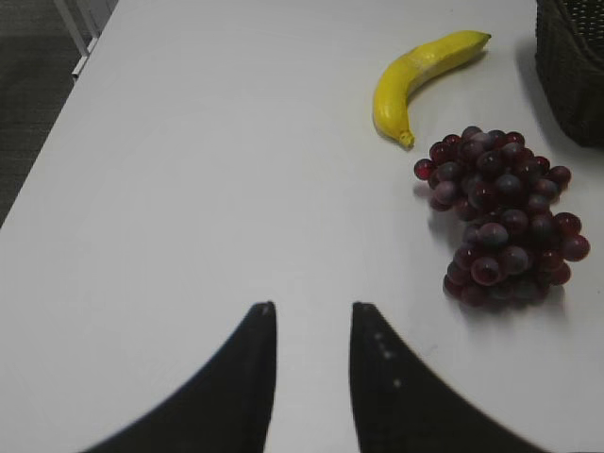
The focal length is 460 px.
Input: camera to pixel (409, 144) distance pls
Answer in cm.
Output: approximately 43.1 centimetres
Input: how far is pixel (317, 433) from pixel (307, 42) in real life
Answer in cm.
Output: approximately 42.9 centimetres
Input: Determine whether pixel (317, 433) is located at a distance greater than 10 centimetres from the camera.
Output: yes
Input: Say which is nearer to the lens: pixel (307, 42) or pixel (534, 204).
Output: pixel (534, 204)
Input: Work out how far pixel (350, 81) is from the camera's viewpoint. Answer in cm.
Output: approximately 50.6 centimetres
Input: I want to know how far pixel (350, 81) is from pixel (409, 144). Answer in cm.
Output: approximately 11.9 centimetres
